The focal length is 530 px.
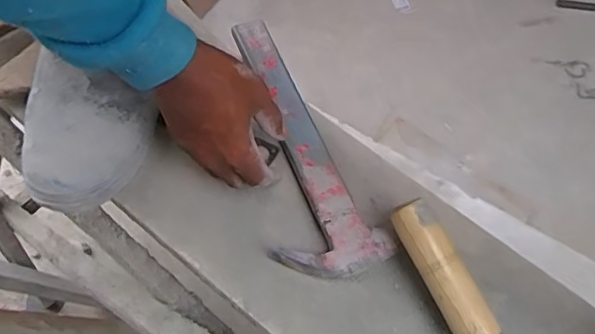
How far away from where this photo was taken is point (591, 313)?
1.448 ft

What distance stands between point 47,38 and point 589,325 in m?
0.455

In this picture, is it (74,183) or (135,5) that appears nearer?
(135,5)

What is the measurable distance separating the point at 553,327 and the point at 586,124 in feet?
5.619

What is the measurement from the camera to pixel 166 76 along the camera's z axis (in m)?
0.359

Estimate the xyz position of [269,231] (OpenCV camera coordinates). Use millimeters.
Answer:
(-24, 55, 460)

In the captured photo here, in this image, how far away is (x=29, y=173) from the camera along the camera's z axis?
0.427 m

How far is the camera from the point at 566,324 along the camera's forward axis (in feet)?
1.434

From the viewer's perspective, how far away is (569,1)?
2.061m

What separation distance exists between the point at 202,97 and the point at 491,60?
198.0 centimetres

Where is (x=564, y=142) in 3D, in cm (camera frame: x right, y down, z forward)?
(96.3, -8.8, 190.9)

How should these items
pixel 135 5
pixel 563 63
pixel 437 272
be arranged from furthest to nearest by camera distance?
pixel 563 63, pixel 437 272, pixel 135 5

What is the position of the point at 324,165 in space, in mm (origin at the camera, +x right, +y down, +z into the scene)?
(24, -1, 478)

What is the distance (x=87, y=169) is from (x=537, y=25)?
2076mm

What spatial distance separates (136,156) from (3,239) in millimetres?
762

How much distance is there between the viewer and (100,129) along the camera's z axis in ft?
1.492

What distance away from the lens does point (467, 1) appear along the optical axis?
2237 mm

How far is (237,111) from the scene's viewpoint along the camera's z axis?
0.388 meters

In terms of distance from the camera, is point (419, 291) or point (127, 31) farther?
point (419, 291)

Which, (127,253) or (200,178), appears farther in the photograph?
(127,253)

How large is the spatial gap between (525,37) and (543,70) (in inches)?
6.68

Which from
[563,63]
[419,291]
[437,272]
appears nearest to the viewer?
[437,272]

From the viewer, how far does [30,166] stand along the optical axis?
16.89 inches
